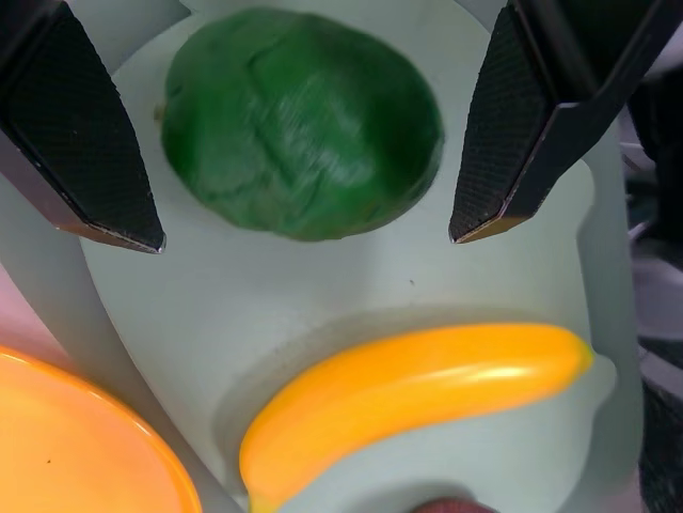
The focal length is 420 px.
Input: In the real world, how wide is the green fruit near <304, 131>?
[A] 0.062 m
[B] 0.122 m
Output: [A]
